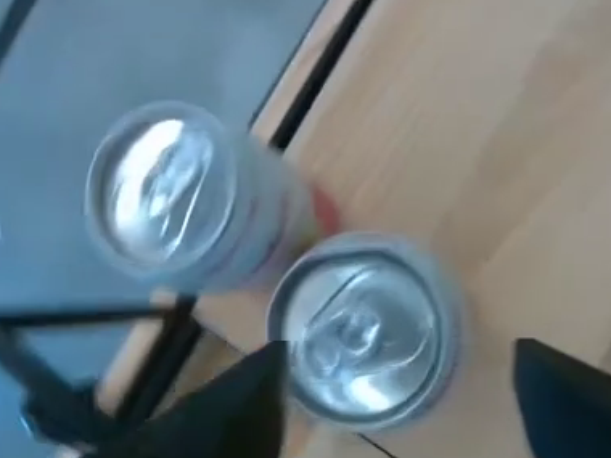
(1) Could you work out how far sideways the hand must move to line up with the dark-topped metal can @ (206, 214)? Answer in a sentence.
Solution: That's 57 millimetres to the left.
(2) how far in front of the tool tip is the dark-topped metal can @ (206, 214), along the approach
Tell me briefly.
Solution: Approx. 59 millimetres.
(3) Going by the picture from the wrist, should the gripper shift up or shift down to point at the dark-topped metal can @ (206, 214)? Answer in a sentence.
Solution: Go up.
